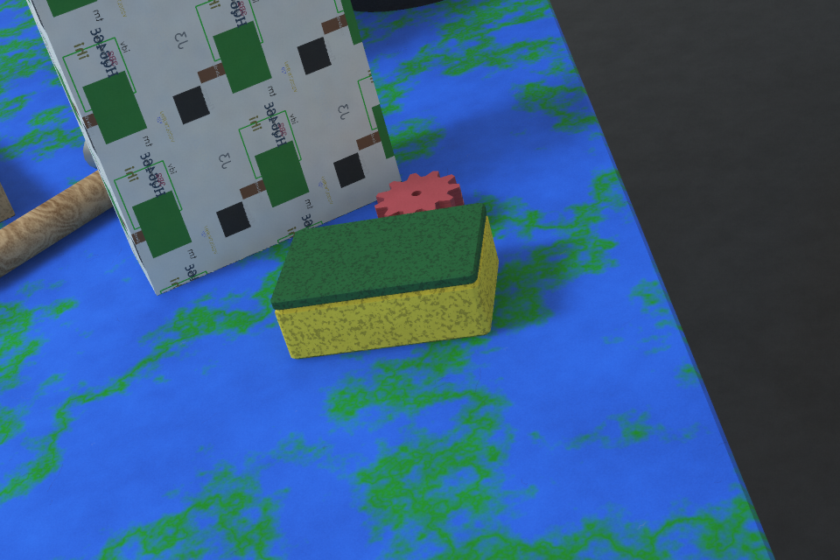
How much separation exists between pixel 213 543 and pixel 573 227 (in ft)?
0.84

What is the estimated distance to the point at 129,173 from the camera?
0.69 m

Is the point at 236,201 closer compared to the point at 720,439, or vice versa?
the point at 720,439

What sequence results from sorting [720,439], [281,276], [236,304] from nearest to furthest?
[720,439]
[281,276]
[236,304]

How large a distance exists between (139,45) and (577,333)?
0.874ft

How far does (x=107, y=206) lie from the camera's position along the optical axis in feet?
2.72

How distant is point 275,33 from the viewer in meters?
0.69

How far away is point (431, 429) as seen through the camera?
57.4cm

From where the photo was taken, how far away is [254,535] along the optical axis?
21.43 inches

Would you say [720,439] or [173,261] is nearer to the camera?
[720,439]

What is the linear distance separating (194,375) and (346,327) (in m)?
0.09

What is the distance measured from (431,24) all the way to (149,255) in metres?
0.34

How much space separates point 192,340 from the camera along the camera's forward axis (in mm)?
683

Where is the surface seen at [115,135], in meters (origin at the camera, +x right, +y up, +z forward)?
(-0.158, 0.075, 0.682)

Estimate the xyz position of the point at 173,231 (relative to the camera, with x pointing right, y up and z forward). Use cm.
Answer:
(-13.5, 2.7, 71.8)

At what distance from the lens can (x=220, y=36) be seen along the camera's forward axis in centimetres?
68.3

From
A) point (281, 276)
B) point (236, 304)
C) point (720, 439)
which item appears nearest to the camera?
point (720, 439)

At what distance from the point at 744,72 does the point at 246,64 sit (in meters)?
1.90

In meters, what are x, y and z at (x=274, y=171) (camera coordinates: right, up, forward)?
(-0.081, 0.060, 0.727)

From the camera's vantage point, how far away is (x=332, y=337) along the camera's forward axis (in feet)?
2.07

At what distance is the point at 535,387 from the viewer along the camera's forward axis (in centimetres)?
58.1

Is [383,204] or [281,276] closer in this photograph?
[281,276]

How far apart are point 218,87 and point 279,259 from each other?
0.336 ft
